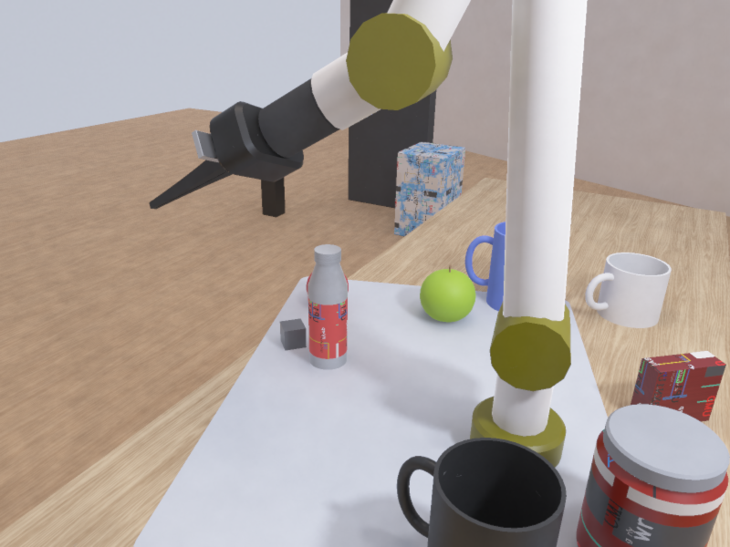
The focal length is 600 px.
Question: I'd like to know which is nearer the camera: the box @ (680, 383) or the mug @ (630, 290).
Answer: The box.

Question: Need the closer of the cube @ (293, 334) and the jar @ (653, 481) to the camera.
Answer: The jar.

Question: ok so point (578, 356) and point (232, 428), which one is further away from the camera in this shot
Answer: Point (578, 356).

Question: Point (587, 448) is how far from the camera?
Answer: 59.3 centimetres.

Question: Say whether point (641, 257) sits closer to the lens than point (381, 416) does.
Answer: No.

